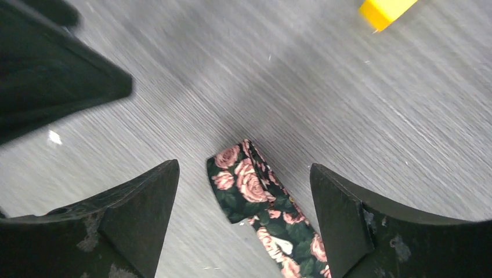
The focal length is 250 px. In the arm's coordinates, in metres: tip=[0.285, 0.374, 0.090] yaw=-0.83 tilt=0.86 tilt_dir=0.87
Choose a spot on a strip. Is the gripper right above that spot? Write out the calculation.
Strip: at (253, 197)
Going straight down, the gripper lands at: (249, 162)
Offset right in the picture ≈ 0.004 m
Offset up in the picture ≈ -0.025 m
Picture right, in the arm's axes = (cos(yaw), sin(yaw)) = (cos(-0.83), sin(-0.83)) = (0.675, -0.738)
Picture up, in the arm's axes = (-sin(yaw), cos(yaw)) = (0.738, 0.675)
Move = offset right * picture right + offset up * picture up = 0.004 * (0.675, -0.738) + (-0.025) * (0.738, 0.675) = (-0.016, -0.020) m
Target = tip + move = (0.285, 0.374) + (-0.016, -0.020) = (0.269, 0.354) m
Length of the move = sqrt((-0.016)^2 + (-0.020)^2) = 0.026 m
Lined up (within 0.02 m)? 0.026 >= 0.02, so no
